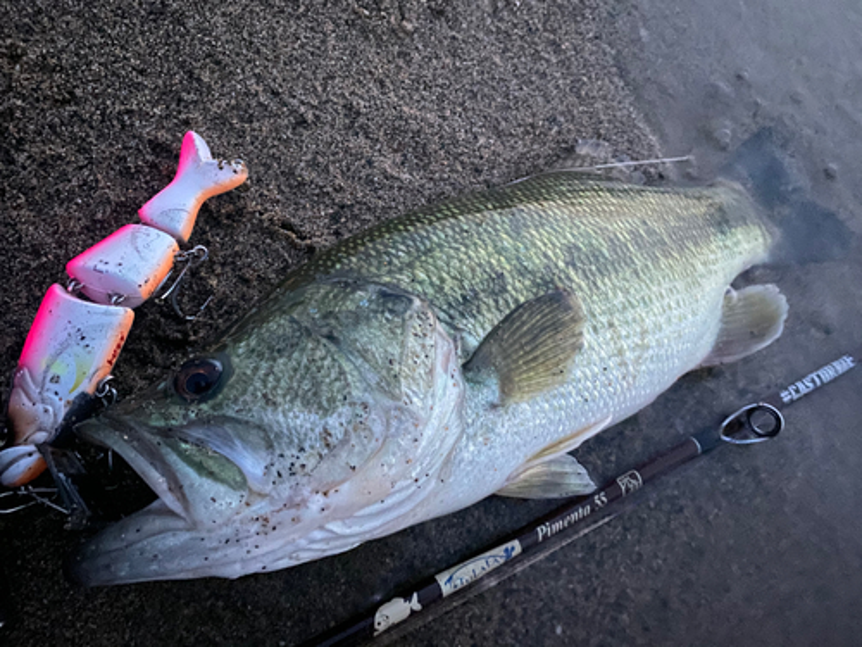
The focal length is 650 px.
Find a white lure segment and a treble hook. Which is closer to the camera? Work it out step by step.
White lure segment: pixel (64, 359), depth: about 28.5 cm
Treble hook: pixel (178, 283), depth: about 35.5 cm
Comparison: 28.5 < 35.5
Closer: white lure segment
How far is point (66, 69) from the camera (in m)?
0.36
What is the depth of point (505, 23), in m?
0.45
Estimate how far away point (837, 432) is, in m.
0.46
